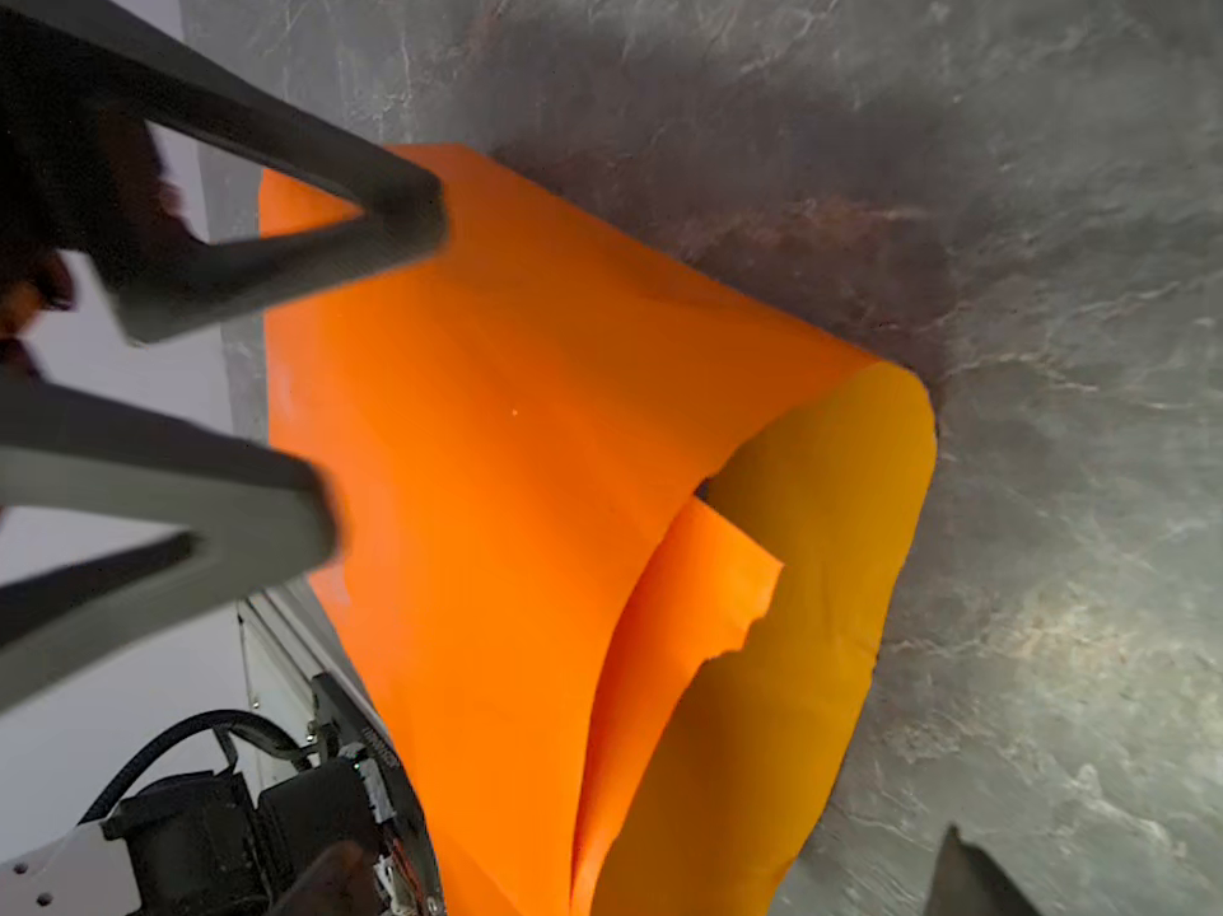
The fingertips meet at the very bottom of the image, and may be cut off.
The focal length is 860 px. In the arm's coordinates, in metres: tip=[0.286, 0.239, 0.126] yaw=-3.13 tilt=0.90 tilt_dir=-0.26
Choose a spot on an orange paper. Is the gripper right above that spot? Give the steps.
Orange paper: pixel (625, 473)
Spot straight below the gripper: (1095, 581)
Offset right in the image ~ -0.047 m
Offset up in the image ~ 0.026 m
Image right, in the arm's axes = (cos(yaw), sin(yaw)) = (cos(-3.13), sin(-3.13)) = (-1.000, -0.012)
Image up, in the arm's axes = (-sin(yaw), cos(yaw)) = (0.012, -1.000)
Move = offset right * image right + offset up * image up = -0.047 * (-1.000, -0.012) + 0.026 * (0.012, -1.000) = (0.047, -0.025) m
Goal = tip + move = (0.286, 0.239) + (0.047, -0.025) = (0.333, 0.214) m
Length of the move = sqrt(0.047**2 + (-0.025)**2) = 0.053 m
Lined up (within 0.02 m)? 0.053 >= 0.02, so no
